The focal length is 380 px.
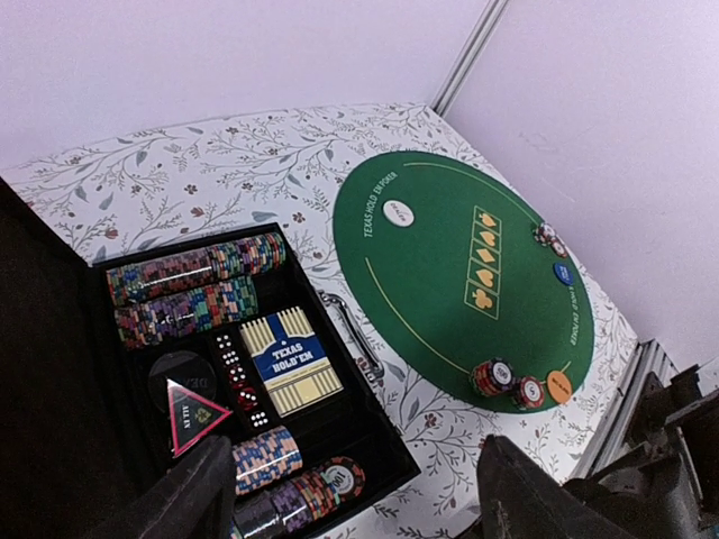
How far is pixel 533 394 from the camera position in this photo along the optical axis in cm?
40.9

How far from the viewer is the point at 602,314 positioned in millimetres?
600

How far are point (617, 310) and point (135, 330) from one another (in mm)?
782

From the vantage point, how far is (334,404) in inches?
13.10

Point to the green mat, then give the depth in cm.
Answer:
(427,270), 49.9 cm

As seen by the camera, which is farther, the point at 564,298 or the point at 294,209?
the point at 564,298

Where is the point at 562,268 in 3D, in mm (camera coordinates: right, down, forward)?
(371, 8, 624)

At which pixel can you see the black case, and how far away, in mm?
(45,371), 169 mm

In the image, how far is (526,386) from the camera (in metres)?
0.412

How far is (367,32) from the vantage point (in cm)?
57.8

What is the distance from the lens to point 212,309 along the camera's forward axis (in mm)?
319

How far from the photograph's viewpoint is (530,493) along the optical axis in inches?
2.48

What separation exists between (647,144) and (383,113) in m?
0.525

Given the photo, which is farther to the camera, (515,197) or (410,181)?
(515,197)

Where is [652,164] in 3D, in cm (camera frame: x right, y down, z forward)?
(55.2, -18.7, 55.2)

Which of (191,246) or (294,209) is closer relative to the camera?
(191,246)

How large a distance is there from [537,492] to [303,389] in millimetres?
279

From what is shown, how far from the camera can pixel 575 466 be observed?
0.389m

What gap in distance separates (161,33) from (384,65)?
1.413 feet
